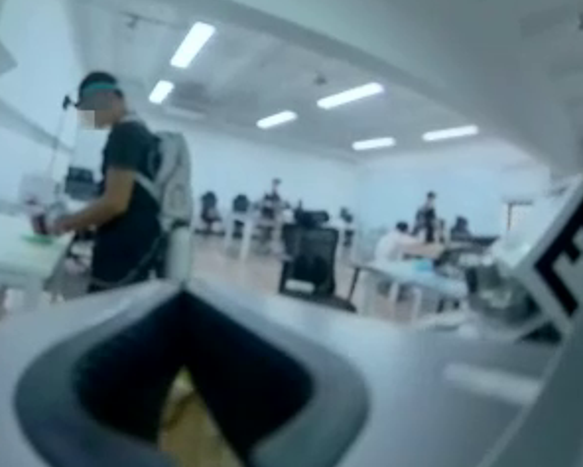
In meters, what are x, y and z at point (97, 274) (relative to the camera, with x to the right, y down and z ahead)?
(-0.741, 0.211, 1.045)

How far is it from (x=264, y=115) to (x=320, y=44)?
3334mm

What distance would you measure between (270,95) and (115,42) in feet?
8.561

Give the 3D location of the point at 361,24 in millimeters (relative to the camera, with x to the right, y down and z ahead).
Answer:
(547, -1278, 1683)

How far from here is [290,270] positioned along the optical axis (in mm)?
2510

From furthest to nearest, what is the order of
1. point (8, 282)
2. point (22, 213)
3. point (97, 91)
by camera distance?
point (22, 213), point (97, 91), point (8, 282)

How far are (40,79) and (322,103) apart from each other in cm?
416.9

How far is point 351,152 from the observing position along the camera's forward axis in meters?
5.978

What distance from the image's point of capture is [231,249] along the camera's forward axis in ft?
16.529

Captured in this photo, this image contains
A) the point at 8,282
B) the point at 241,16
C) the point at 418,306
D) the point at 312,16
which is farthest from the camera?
the point at 418,306

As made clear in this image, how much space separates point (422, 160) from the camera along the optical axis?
5578 millimetres

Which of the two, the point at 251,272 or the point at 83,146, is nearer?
the point at 83,146

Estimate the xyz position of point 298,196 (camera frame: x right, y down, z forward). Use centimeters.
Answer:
(13.1, -64.4, 539.6)

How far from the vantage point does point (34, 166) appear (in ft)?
7.898

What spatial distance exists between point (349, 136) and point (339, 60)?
13.722 feet

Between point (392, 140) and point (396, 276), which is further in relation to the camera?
point (392, 140)

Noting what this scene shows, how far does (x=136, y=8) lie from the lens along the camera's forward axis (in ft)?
7.305

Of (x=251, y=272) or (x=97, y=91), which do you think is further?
(x=251, y=272)

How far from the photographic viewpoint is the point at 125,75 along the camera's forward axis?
388.8 cm

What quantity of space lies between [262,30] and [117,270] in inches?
59.62

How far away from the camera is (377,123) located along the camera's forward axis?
17.719 feet

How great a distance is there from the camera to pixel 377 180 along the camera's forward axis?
19.220 feet

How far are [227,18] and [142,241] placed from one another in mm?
1284
